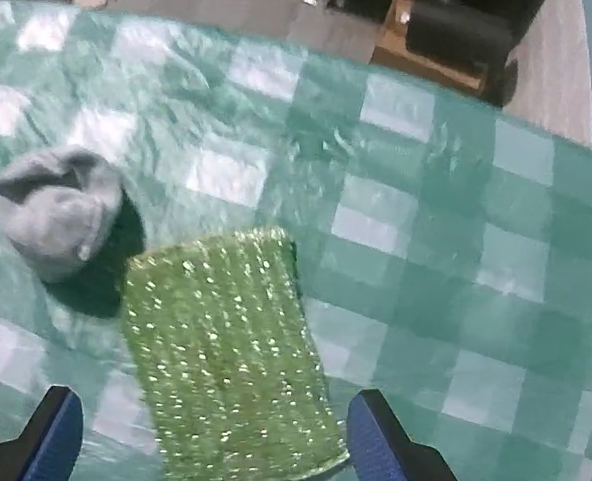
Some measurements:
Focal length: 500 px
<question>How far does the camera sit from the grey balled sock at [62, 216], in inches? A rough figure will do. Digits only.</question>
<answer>7</answer>
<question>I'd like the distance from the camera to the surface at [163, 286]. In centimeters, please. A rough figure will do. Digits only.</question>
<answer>20</answer>
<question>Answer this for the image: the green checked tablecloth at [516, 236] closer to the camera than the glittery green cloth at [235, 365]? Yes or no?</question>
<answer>no</answer>
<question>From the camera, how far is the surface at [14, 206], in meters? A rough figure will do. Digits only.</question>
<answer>0.18</answer>
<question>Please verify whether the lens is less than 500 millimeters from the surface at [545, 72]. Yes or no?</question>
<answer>no</answer>
